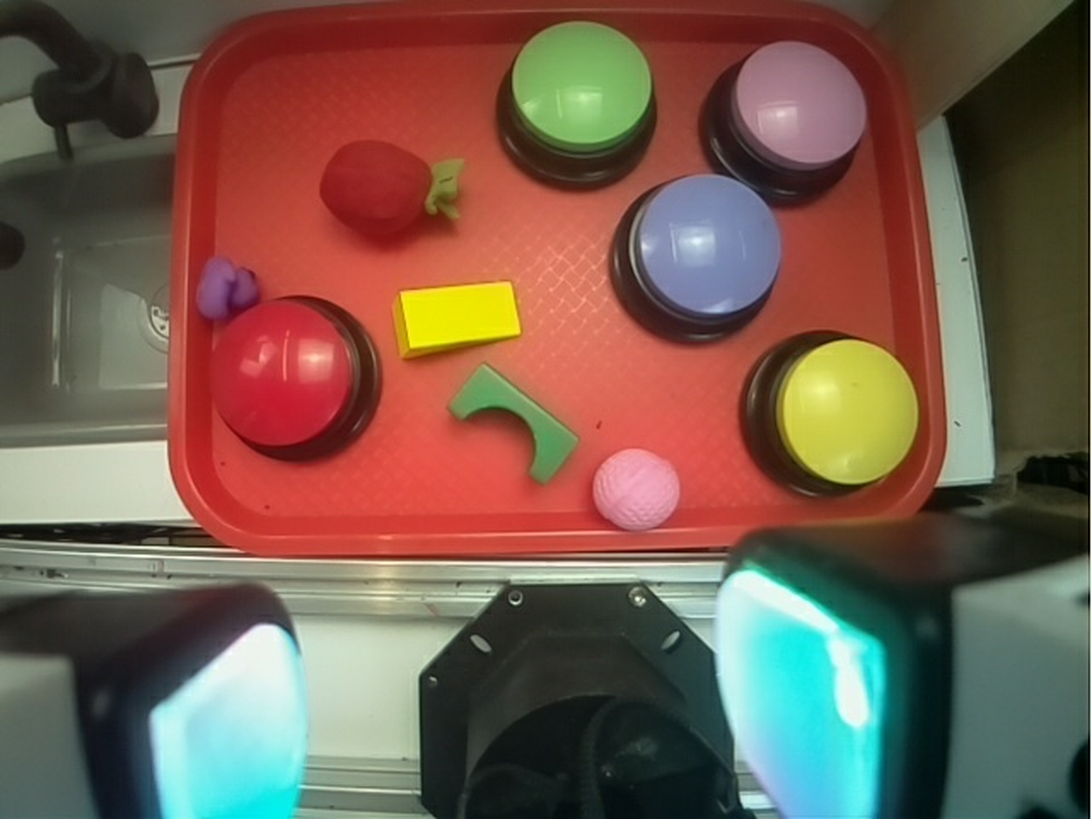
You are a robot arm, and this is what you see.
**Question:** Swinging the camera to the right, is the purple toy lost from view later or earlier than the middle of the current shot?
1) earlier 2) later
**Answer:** 1) earlier

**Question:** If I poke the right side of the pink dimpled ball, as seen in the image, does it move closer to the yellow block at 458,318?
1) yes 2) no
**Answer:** 1) yes

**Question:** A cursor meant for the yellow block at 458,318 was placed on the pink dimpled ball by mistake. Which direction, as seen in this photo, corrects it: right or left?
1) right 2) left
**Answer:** 2) left

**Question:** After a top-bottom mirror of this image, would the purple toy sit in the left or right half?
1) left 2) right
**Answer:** 1) left

